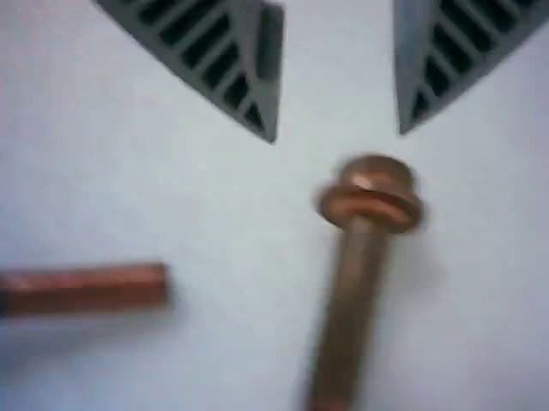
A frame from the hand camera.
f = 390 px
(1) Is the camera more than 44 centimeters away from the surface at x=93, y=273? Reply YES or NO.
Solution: NO
